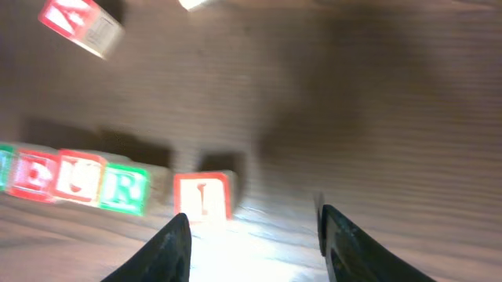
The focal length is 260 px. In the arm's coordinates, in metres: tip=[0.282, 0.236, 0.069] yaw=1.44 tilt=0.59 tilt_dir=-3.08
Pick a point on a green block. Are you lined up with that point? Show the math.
Green block: at (124, 187)
Spot straight below the gripper: (263, 209)
Error right in the picture ≈ -0.080 m
Error up in the picture ≈ 0.014 m
Picture right, in the arm's axes = (cos(yaw), sin(yaw)) = (cos(1.44), sin(1.44)) = (0.130, 0.991)
Picture up, in the arm's axes = (-sin(yaw), cos(yaw)) = (-0.991, 0.130)
Move = error right × picture right + error up × picture up = -0.080 × (0.130, 0.991) + 0.014 × (-0.991, 0.130) = (-0.024, -0.077) m
Target = tip + move = (0.282, 0.236) + (-0.024, -0.077) = (0.258, 0.159) m
Length of the move = √((-0.024)² + (-0.077)²) = 0.081 m
Lined up (within 0.02 m)? 0.081 ≥ 0.02, so no
